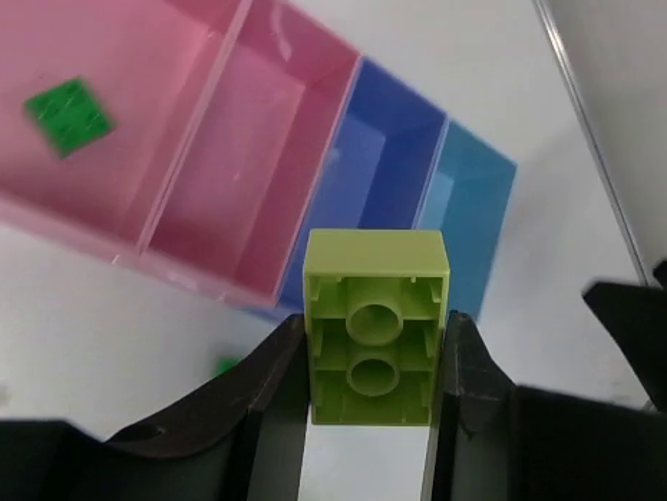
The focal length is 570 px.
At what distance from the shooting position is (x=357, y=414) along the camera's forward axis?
0.459ft

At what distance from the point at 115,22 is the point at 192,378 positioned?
21.9cm

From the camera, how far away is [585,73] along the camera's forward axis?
606mm

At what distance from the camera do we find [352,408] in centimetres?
14.0

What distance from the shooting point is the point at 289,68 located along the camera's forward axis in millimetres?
389

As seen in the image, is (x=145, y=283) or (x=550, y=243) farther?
(x=550, y=243)

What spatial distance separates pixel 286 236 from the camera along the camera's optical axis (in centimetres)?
32.5

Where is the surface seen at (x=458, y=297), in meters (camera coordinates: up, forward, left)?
(-0.035, 0.404, -0.091)

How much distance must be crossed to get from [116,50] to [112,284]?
0.138m

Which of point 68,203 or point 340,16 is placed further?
point 340,16

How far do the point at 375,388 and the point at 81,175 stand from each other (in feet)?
0.844

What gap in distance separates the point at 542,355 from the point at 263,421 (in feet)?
1.587

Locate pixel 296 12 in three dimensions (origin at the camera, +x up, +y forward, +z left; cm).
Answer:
(13.6, 32.8, 2.1)

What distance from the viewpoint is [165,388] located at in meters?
0.345

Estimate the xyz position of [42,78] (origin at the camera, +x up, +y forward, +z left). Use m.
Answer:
(0.095, 0.322, 0.160)

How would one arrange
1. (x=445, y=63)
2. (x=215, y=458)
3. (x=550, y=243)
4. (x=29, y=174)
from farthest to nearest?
1. (x=550, y=243)
2. (x=445, y=63)
3. (x=29, y=174)
4. (x=215, y=458)

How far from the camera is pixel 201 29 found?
371mm

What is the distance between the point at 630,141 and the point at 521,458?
2.175 feet

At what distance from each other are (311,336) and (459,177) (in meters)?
0.350

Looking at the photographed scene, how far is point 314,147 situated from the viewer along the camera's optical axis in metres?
0.344

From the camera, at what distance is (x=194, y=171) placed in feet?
1.184

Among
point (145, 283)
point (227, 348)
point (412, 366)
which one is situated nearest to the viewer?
point (412, 366)

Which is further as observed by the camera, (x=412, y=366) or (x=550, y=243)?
(x=550, y=243)
